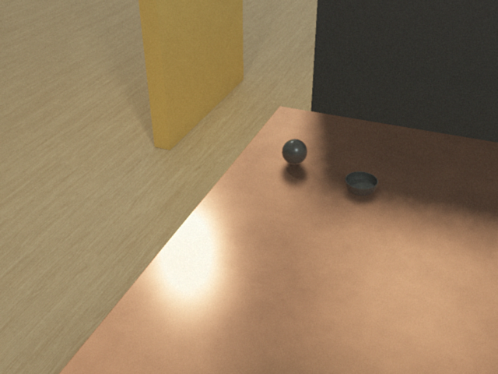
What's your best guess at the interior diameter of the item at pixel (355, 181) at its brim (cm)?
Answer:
about 4.8 centimetres
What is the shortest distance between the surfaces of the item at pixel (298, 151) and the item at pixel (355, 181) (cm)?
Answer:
about 8.0 centimetres
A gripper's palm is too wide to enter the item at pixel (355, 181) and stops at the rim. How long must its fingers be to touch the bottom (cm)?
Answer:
about 1.3 centimetres
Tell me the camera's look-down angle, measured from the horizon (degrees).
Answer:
about 33 degrees
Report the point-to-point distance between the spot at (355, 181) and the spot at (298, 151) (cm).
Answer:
about 10.3 centimetres
